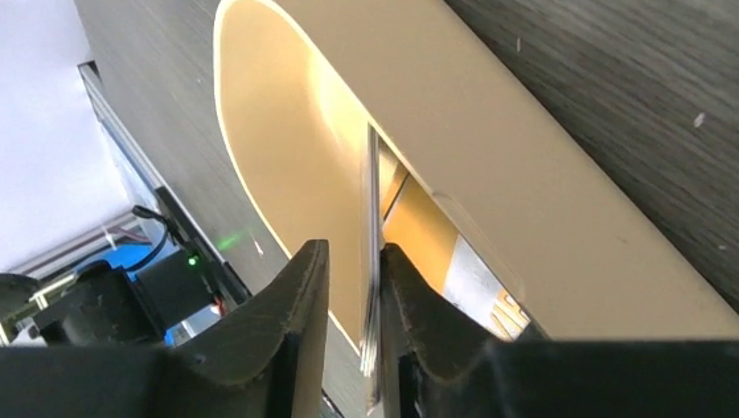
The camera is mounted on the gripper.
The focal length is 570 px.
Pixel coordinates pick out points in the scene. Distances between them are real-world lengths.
**how far is it the point at 484,216 to the point at 249,110**
110 millimeters.

**how far is it the point at 563,130 to the point at 29,138**
741 millimeters.

**how far is it the point at 501,172 to the point at 328,377**
335 millimeters.

**Could you estimate how far the point at 328,377 is from the camera?**
418 millimeters.

**camera distance: the point at 306,416 less than the point at 29,138?**
Yes.

**depth of the point at 249,110**
192 millimeters.

**what depth is the point at 484,216 at**
109 millimeters.

